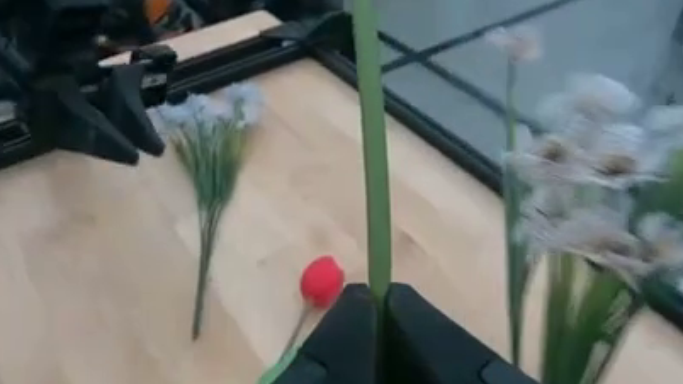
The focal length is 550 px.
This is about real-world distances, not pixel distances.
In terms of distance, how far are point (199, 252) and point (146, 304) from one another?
0.073 metres

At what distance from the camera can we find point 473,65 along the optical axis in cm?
253.9

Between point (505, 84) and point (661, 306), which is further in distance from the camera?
point (505, 84)

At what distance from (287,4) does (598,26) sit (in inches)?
62.64

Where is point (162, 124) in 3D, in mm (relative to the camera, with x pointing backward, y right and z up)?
(-663, -217, 81)

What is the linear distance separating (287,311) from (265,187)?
169mm

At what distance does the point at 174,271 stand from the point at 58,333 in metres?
0.112

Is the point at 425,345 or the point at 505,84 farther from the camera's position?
the point at 505,84

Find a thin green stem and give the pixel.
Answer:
(369, 157)

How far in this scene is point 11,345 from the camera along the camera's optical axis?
18.00 inches

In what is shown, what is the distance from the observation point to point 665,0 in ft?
9.865

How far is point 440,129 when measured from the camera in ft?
2.113

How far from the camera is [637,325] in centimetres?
46.9

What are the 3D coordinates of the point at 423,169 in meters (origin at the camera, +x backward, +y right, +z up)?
(-0.624, 0.092, 0.025)

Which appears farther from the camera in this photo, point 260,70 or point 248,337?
point 260,70

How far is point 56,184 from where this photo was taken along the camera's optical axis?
2.013ft

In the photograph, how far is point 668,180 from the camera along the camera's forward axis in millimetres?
189

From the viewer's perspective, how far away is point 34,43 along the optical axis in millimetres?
393
